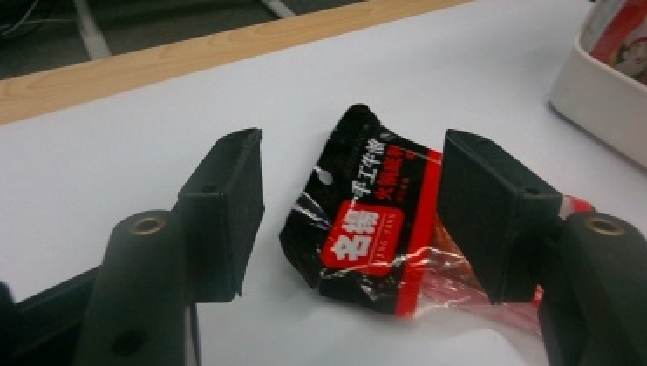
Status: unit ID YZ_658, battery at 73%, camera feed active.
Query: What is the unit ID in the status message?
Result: The unit ID is YZ_658.
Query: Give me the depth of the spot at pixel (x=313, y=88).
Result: 27.1 centimeters
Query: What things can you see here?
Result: I can see a snack packet, a white table with a wooden edge, part of a white container with something red in it, and two dark gripper fingers.
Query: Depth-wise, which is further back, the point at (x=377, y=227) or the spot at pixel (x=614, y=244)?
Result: the point at (x=377, y=227)
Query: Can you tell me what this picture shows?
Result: A gripper's two dark fingers are held open around a shiny packet with Chinese writing that lies on a white tabletop.
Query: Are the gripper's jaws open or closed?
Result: The jaws are open, with a wide gap between them.
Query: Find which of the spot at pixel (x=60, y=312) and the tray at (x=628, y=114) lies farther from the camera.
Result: the tray at (x=628, y=114)
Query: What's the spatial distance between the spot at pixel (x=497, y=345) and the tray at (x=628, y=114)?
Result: 18.2 centimeters
